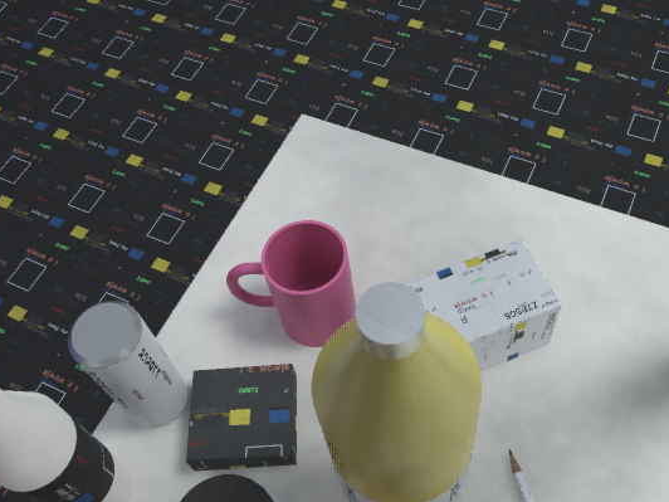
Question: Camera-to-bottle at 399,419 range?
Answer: About 13.8in.

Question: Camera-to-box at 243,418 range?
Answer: About 23.8in.

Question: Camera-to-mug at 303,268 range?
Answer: About 26.5in.

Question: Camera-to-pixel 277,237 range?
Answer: About 24.2in.

